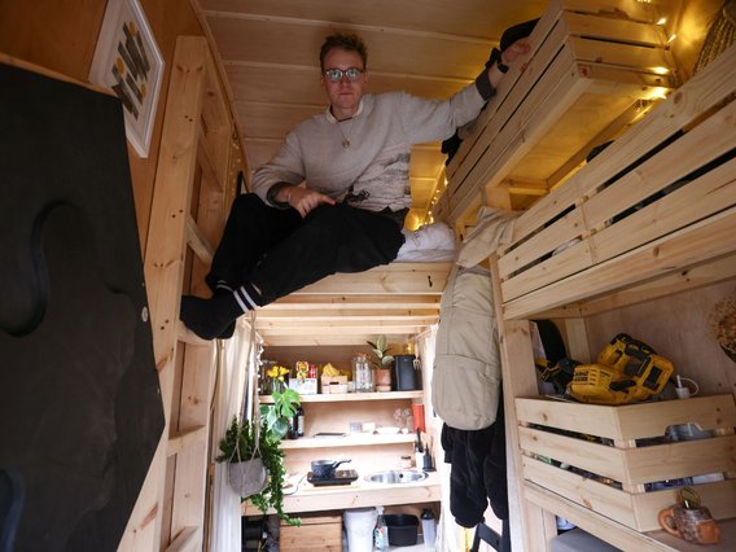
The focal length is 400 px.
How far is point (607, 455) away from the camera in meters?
1.08

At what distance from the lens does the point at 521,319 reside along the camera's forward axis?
1.66 metres

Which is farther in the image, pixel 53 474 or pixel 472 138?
pixel 472 138

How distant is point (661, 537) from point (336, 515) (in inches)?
135

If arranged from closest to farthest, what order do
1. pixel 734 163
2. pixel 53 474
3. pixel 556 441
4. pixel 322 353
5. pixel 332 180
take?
pixel 53 474 < pixel 734 163 < pixel 556 441 < pixel 332 180 < pixel 322 353

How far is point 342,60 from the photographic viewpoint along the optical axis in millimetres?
1726

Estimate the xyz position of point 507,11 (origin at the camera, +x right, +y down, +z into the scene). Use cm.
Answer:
(65, -124, 190)

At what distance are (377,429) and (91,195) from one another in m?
4.09

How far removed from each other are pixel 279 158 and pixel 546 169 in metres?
1.24

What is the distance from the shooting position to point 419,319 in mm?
3448

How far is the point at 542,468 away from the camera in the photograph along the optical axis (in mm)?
1407

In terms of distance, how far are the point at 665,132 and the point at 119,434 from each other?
1.36 m

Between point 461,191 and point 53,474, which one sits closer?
point 53,474

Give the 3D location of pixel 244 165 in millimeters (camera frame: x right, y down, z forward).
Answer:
(-872, -780, 2823)

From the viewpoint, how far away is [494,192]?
1.77 metres

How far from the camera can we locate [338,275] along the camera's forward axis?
6.86 ft

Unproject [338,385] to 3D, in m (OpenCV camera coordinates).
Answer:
(-0.30, 1.13, 4.17)

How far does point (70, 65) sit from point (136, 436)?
2.68 ft

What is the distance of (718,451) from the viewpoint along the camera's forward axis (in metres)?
1.08

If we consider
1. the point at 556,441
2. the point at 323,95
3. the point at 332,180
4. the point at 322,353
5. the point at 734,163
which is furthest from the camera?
the point at 322,353

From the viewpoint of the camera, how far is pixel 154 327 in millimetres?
1151

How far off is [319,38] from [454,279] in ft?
4.46

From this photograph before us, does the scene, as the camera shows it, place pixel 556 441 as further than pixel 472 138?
No
